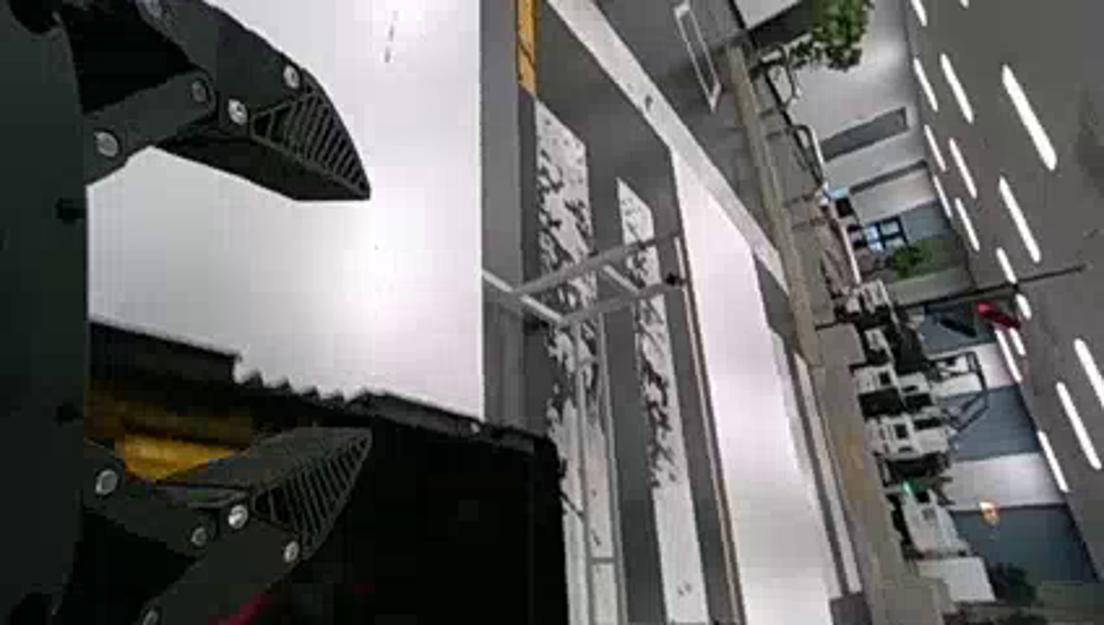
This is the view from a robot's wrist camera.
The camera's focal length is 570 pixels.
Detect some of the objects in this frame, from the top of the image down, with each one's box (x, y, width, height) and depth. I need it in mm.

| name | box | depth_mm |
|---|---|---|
| green potted plant | [885, 245, 47, 34] | 11189 |
| green potted plant | [987, 562, 49, 45] | 9338 |

